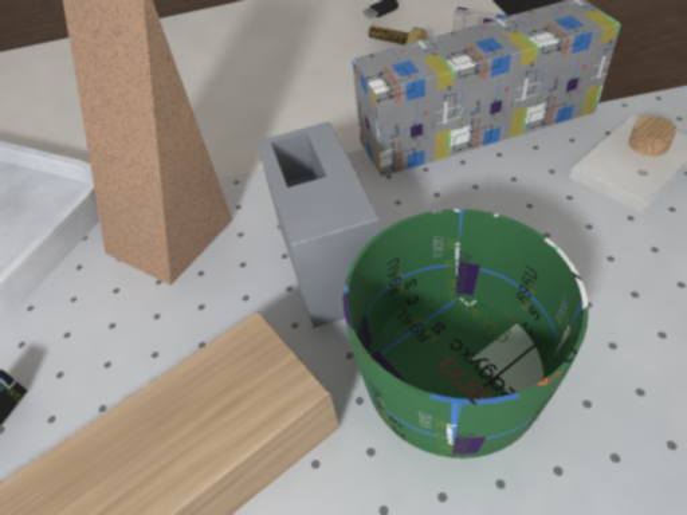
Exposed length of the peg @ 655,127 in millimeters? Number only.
14

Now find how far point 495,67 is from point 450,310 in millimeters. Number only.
166

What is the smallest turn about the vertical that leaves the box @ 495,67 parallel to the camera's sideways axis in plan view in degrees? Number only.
19

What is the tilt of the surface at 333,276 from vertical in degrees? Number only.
0

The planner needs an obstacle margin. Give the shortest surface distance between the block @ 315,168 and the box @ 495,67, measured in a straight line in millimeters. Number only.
40

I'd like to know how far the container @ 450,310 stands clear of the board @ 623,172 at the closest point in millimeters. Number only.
120

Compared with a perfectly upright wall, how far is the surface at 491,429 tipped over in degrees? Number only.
4

